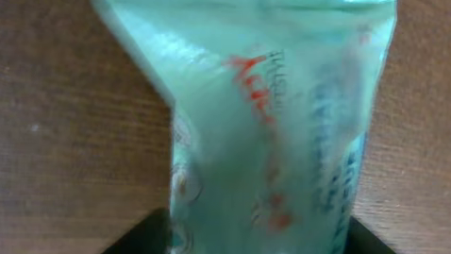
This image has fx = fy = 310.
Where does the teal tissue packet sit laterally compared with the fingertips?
right: 0.1 inches
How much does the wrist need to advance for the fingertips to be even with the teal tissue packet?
0.6 inches
